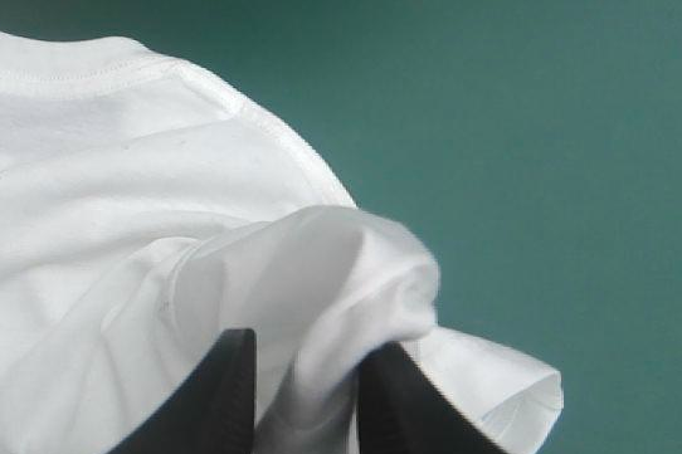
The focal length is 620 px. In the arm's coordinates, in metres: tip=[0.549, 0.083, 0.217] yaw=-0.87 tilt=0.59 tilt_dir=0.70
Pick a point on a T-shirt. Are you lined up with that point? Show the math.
T-shirt: at (107, 209)
Going straight down, the gripper lands at: (307, 374)
Offset right in the picture ≈ -0.076 m
Offset up in the picture ≈ 0.057 m
Picture right, in the arm's axes = (cos(yaw), sin(yaw)) = (cos(-0.87), sin(-0.87)) = (0.645, -0.764)
Picture up, in the arm's axes = (-sin(yaw), cos(yaw)) = (0.764, 0.645)
Move = offset right × picture right + offset up × picture up = -0.076 × (0.645, -0.764) + 0.057 × (0.764, 0.645) = (-0.005, 0.095) m
Goal = tip + move = (0.549, 0.083) + (-0.005, 0.095) = (0.544, 0.178) m
Length of the move = √((-0.005)² + 0.095²) = 0.095 m
Lined up (within 0.02 m)? 0.095 ≥ 0.02, so no
